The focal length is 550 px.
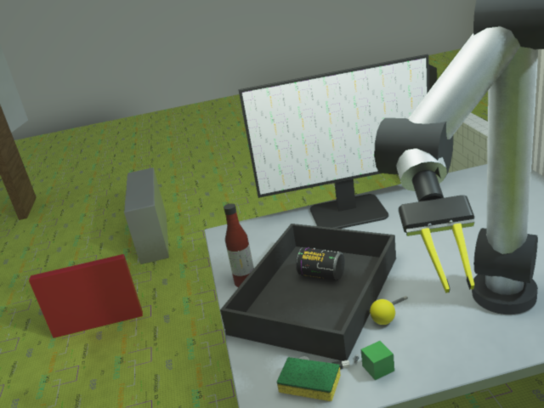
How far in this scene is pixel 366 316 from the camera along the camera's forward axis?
127.4cm

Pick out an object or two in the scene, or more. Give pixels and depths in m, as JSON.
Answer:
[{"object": "block", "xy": [377, 359], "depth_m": 1.096}, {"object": "monitor", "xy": [329, 133], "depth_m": 1.601}, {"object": "bottle", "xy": [237, 246], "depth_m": 1.403}, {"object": "ball", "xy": [382, 312], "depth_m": 1.223}]

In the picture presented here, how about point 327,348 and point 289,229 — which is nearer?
point 327,348

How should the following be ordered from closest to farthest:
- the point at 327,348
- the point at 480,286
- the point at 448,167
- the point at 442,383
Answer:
the point at 448,167, the point at 442,383, the point at 327,348, the point at 480,286

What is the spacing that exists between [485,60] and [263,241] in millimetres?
891

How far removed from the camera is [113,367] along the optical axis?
2.263 meters

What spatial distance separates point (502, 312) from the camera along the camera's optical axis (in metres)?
1.219

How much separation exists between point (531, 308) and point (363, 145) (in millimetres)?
650

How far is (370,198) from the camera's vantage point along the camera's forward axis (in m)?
1.776

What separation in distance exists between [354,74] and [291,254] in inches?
20.99

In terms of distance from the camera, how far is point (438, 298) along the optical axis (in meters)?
1.306

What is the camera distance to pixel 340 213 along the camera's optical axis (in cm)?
171.7

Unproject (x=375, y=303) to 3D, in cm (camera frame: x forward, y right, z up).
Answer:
(124.4, 23.2, -22.3)

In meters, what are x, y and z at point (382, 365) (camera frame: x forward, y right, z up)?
(1.103, 0.220, -0.321)

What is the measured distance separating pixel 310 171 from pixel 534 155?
74.3 cm

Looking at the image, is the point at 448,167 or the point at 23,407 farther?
the point at 23,407

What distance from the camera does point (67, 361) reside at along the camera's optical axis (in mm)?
2339

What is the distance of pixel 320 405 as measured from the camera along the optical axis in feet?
3.531
